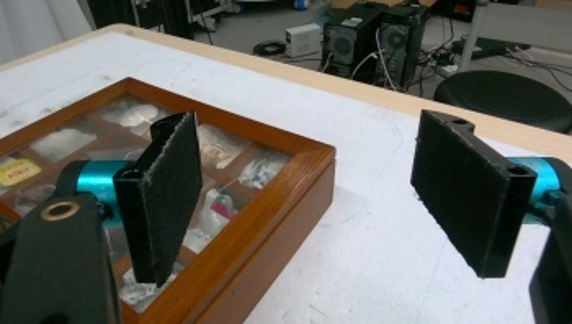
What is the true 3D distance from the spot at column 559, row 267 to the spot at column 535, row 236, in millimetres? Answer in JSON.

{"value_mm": 265}

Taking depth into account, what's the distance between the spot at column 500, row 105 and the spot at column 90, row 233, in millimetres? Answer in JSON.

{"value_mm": 972}

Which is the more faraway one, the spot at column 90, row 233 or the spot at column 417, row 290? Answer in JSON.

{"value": "spot at column 417, row 290"}

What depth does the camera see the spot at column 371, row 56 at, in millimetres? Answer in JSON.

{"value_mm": 1659}

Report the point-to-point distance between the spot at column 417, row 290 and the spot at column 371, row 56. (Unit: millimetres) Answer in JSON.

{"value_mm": 1552}

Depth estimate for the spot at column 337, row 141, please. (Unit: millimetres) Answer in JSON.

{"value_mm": 388}

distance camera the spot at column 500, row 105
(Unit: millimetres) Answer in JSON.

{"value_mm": 851}

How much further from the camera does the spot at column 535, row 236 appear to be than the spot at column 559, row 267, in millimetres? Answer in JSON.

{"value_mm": 217}

